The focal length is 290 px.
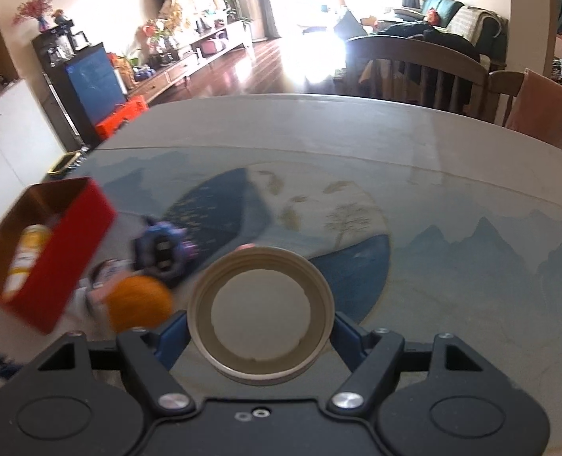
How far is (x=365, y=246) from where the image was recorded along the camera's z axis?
10.06 inches

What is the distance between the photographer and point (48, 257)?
0.227m

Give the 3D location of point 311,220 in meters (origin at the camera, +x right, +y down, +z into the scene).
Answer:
(0.029, -0.007, 0.285)

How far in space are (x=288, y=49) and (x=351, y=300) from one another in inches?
165.18

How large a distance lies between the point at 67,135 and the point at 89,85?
0.419 m

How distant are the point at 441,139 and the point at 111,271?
43.8 cm

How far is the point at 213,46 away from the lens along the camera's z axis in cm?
312.4

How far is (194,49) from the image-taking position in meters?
2.932

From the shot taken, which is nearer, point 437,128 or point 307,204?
point 307,204

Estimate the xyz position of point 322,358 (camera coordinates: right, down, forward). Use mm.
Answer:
(31, 92, 193)

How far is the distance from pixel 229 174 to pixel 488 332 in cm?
32.2

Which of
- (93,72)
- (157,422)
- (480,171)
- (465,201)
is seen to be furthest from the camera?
(93,72)

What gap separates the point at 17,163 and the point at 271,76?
2.464 m

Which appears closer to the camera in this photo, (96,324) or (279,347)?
(279,347)

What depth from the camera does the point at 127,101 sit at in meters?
2.065

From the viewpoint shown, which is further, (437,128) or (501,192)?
(437,128)

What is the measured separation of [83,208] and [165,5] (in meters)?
3.451

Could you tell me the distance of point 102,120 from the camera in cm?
189.6

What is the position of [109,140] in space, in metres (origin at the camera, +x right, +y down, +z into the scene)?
(-0.345, -0.186, 0.511)

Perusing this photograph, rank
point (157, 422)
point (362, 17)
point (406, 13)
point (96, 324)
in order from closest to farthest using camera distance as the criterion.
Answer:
point (157, 422) < point (96, 324) < point (406, 13) < point (362, 17)

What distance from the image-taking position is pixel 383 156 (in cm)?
34.1

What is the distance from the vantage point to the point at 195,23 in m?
2.896

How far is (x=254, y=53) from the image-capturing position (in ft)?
11.782
